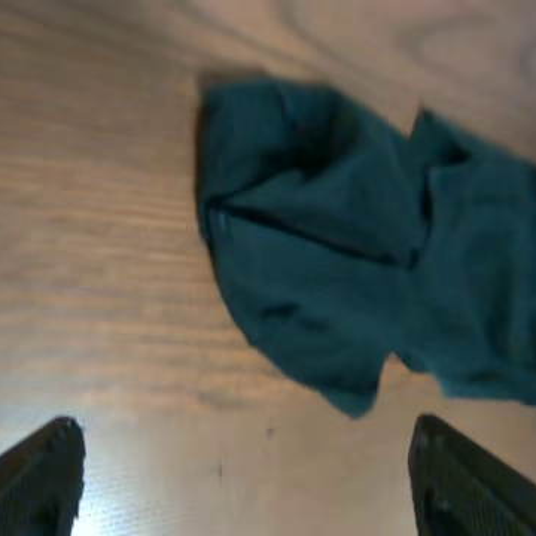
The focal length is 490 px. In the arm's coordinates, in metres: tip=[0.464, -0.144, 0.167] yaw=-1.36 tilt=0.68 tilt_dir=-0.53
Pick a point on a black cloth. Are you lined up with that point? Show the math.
Black cloth: at (410, 246)
Going straight down, the gripper lands at: (76, 342)
Error right in the image ~ 0.204 m
Error up in the image ~ 0.056 m
Image right, in the arm's axes = (cos(yaw), sin(yaw)) = (cos(-1.36), sin(-1.36)) = (0.209, -0.978)
Image up, in the arm's axes = (-sin(yaw), cos(yaw)) = (0.978, 0.209)
Move = error right * image right + error up * image up = 0.204 * (0.209, -0.978) + 0.056 * (0.978, 0.209) = (0.097, -0.188) m
Target = tip + move = (0.464, -0.144) + (0.097, -0.188) = (0.561, -0.332) m
Distance to move = sqrt(0.097**2 + (-0.188)**2) = 0.212 m
Lined up (within 0.02 m)? 0.212 >= 0.02, so no
